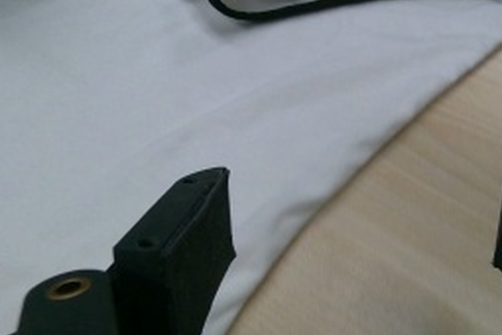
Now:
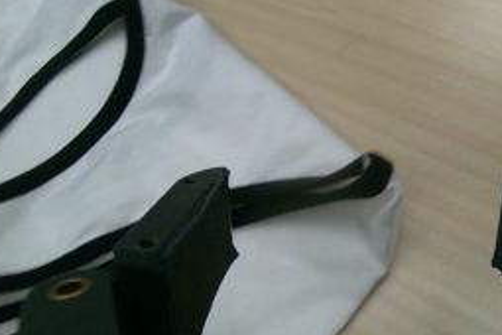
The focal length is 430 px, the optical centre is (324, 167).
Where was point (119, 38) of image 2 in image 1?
out of view
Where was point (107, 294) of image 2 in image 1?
on the gripper
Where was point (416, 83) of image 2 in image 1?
out of view
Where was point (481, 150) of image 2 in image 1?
out of view
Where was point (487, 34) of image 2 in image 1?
out of view
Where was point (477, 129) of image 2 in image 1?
out of view
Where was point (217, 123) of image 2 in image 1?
out of view
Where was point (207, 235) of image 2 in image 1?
on the gripper
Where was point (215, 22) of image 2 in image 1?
out of view
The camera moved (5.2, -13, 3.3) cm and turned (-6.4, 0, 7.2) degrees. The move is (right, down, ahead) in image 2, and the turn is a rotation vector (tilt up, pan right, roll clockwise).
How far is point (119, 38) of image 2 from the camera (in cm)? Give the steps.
Same point in image 1: out of view, so can't triangulate
Depth by eye ≈ 24.1 cm
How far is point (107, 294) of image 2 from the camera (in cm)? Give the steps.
Same point in image 1: it moves with the camera, so can't triangulate
Depth by eye ≈ 6.3 cm
